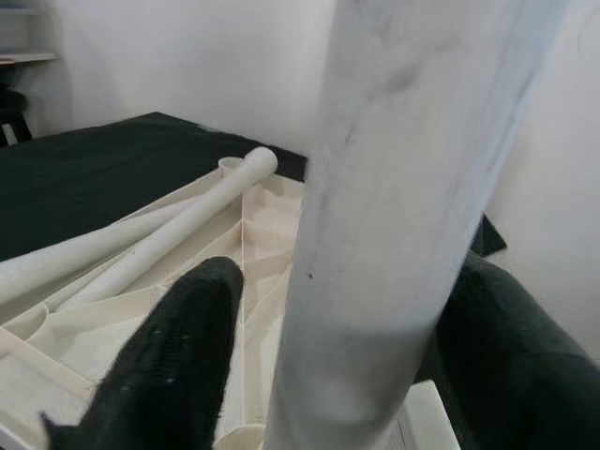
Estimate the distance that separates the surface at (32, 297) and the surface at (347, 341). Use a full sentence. The 3D distance between the surface at (32, 297) and the surface at (347, 341) comes to 36.0 cm.
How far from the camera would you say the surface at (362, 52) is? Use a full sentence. The surface at (362, 52) is at a depth of 5.5 cm.
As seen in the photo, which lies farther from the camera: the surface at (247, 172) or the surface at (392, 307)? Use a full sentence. Comparing the surface at (247, 172) with the surface at (392, 307), the object at greater depth is the surface at (247, 172).
